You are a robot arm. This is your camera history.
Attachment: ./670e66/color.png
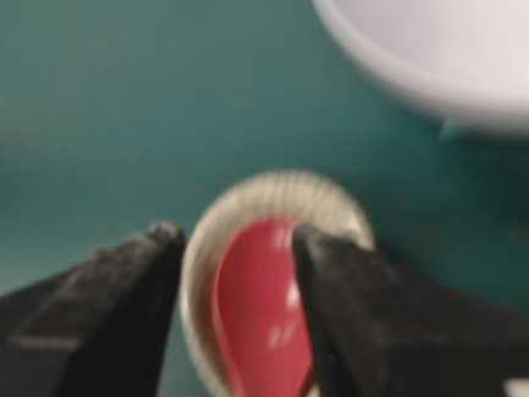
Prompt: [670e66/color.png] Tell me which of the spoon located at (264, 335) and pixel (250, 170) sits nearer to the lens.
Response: Closer: the spoon located at (264, 335)

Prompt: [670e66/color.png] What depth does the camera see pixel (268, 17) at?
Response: Close to 36.0 centimeters.

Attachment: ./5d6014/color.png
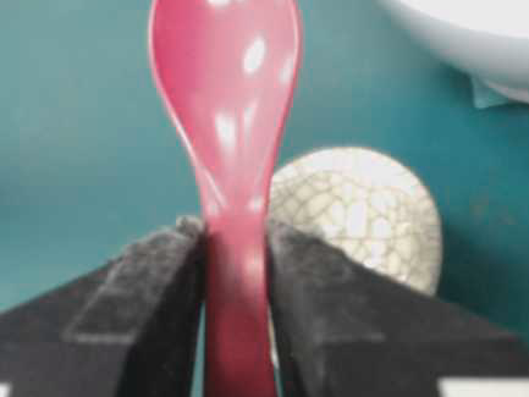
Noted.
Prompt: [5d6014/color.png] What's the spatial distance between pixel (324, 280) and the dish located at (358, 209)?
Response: Best guess: 14.4 centimeters.

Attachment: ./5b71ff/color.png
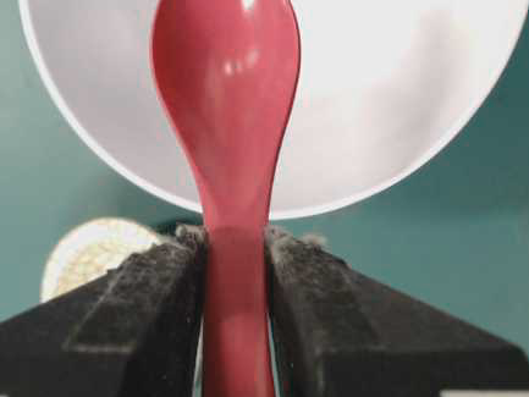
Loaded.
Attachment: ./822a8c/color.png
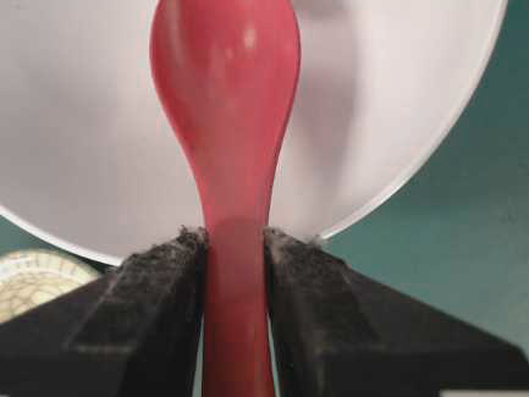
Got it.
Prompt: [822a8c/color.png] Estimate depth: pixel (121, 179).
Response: Looks like 21.2 centimeters.

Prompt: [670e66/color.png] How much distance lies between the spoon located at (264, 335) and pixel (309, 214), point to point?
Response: Best guess: 4.6 centimeters.

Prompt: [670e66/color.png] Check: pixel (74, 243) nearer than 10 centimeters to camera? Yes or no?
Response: No.

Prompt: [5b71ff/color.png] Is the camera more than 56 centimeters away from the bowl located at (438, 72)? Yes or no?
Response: No.

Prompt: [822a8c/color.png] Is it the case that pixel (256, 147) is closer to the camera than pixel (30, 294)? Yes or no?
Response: Yes.

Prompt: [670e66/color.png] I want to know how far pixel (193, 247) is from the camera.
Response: Estimated at 25.5 centimeters.

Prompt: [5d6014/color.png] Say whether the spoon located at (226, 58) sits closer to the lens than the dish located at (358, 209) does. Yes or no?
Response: Yes.

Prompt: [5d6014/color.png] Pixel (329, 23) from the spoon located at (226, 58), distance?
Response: 17.7 centimeters or so.

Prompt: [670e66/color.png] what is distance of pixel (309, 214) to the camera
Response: Somewhere near 25.9 centimeters.

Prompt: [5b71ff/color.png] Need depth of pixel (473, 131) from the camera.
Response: Estimated at 28.0 centimeters.

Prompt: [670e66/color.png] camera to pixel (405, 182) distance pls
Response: It's roughly 29.2 centimeters from the lens.

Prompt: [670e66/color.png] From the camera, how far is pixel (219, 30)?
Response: About 36.2 centimeters from the camera.

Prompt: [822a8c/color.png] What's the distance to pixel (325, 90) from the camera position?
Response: The camera is 21.8 centimeters from pixel (325, 90).

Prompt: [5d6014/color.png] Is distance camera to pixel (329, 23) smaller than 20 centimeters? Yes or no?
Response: No.

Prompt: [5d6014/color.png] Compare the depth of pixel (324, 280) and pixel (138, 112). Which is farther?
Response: The more distant is pixel (138, 112).

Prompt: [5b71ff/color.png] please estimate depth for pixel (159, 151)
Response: 25.0 centimeters from the camera.

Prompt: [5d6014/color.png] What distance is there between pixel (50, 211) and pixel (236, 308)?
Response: Around 17.5 centimeters, point to point.

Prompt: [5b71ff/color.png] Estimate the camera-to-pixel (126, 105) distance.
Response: Its depth is about 25.4 centimeters.

